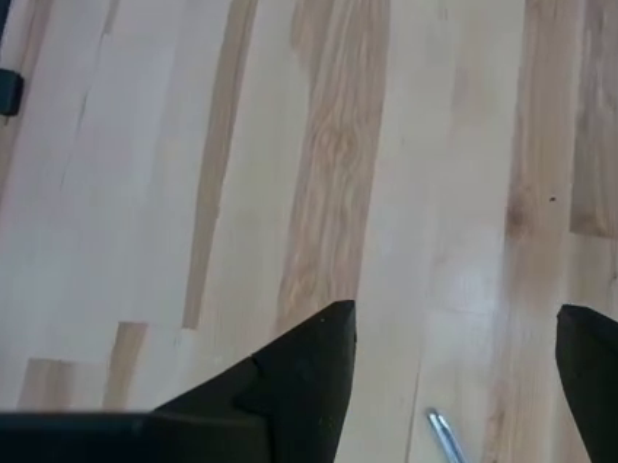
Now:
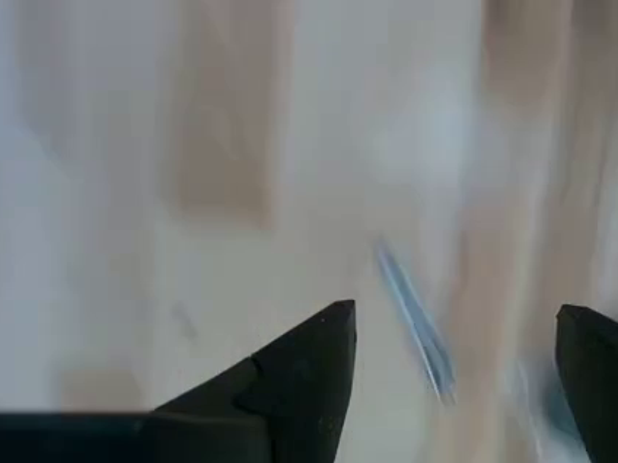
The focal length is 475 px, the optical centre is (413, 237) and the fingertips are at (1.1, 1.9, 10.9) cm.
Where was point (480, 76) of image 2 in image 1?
[505, 274]
